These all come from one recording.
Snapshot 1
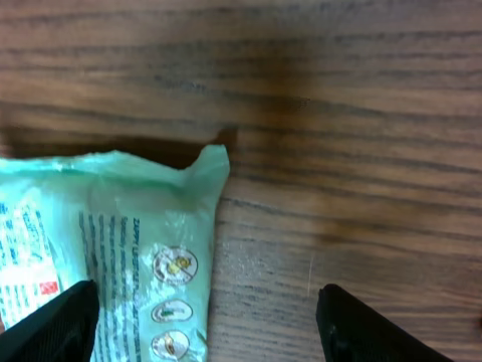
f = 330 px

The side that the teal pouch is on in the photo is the left.
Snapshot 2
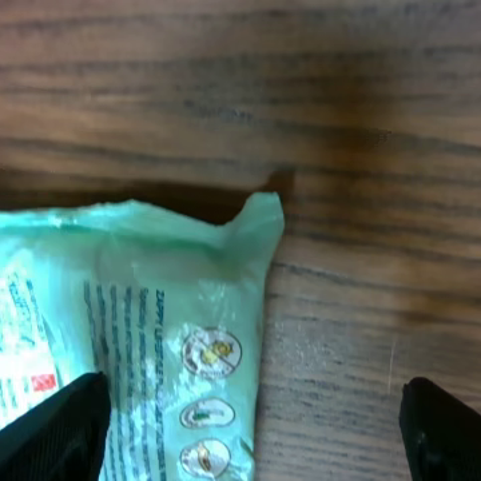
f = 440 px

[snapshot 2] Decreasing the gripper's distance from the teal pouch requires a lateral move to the left.
